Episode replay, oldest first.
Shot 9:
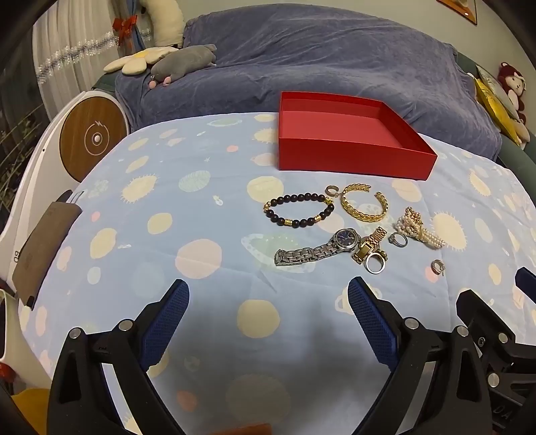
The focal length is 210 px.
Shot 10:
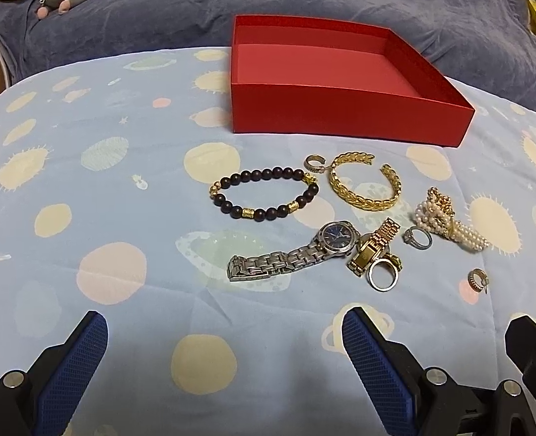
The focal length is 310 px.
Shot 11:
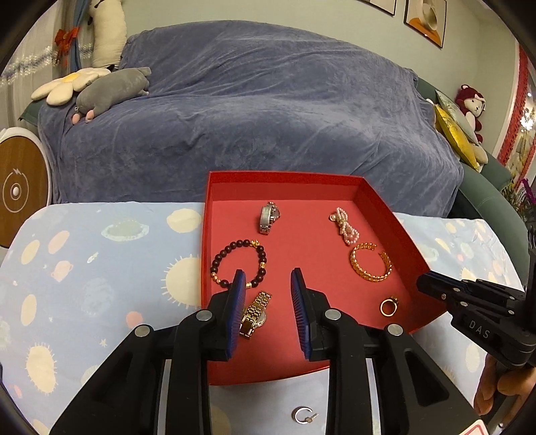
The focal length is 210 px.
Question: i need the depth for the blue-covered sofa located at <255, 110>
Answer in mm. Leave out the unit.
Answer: 663

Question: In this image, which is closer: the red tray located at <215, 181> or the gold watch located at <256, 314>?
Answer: gold watch

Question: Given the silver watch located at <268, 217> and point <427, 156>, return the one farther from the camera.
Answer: point <427, 156>

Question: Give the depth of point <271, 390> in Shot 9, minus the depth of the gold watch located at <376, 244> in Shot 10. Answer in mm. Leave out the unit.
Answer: -69

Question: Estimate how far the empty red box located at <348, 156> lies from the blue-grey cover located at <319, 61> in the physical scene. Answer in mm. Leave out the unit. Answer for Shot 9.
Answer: 1049

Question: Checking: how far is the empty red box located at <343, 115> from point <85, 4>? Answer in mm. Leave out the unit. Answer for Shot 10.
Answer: 1035

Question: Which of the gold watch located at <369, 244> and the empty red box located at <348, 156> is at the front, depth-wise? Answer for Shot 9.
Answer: gold watch

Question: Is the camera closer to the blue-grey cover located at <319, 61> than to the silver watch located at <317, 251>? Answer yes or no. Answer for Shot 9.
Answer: no

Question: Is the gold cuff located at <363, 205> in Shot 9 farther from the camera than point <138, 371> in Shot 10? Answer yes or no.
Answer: yes

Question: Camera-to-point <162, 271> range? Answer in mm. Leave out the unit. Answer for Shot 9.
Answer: 185

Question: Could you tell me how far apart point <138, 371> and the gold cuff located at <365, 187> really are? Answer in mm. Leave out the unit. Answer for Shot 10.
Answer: 202

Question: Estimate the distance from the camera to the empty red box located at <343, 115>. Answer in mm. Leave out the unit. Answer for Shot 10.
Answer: 254

